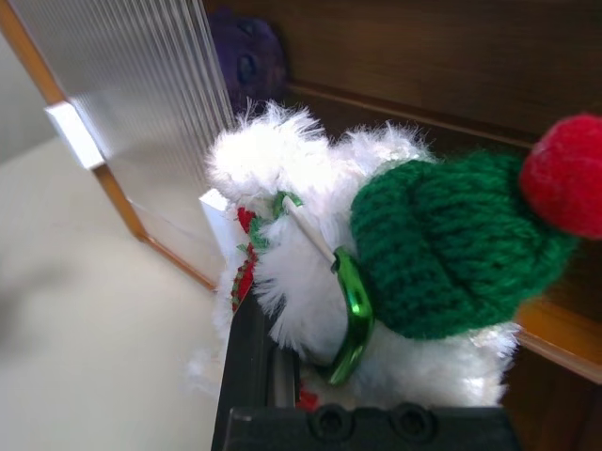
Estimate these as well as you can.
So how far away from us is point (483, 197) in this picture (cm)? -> Looks like 6 cm.
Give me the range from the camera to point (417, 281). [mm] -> 64 mm or so.
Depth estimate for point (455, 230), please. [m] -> Estimated at 0.06 m.
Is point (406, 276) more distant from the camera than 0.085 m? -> no
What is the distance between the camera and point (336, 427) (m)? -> Its depth is about 0.06 m.
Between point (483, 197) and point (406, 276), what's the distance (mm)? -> Straight line: 18 mm.
